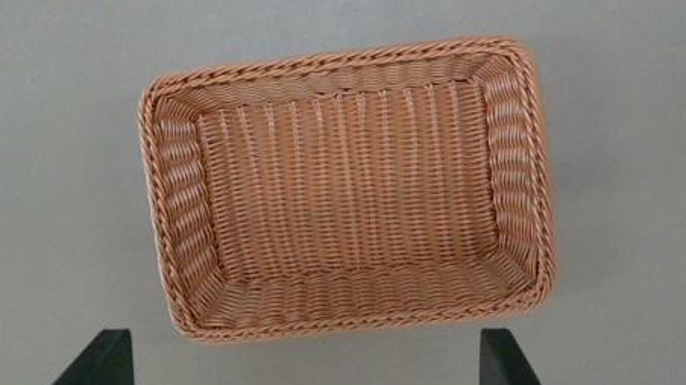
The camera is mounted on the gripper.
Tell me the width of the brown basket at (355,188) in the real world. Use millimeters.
Best guess: 239 mm.

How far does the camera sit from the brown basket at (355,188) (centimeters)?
Roughly 56.5 cm.

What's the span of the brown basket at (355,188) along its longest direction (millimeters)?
339 mm, roughly.

